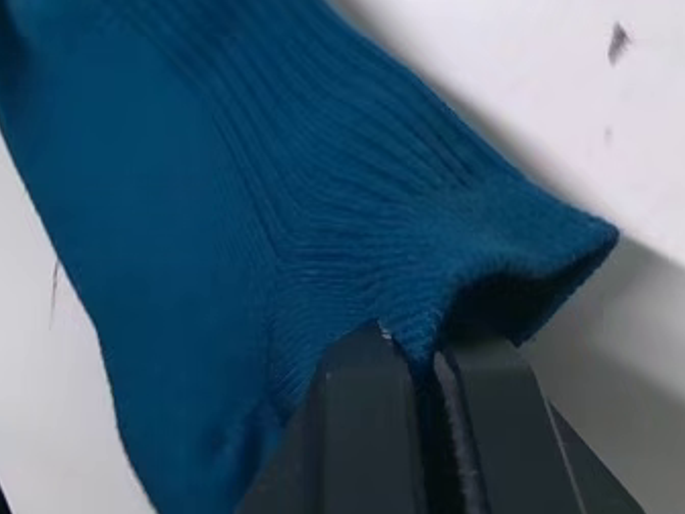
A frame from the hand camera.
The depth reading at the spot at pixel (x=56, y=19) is 20 centimetres.
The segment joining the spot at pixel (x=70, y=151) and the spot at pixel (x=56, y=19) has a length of 3 centimetres.
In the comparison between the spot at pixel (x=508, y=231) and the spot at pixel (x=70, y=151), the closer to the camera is the spot at pixel (x=508, y=231).
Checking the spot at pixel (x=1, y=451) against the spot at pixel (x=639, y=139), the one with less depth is the spot at pixel (x=639, y=139).
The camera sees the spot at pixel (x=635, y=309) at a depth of 13 centimetres.
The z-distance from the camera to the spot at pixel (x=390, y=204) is 13 centimetres.
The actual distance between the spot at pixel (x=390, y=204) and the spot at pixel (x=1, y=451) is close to 14 centimetres.
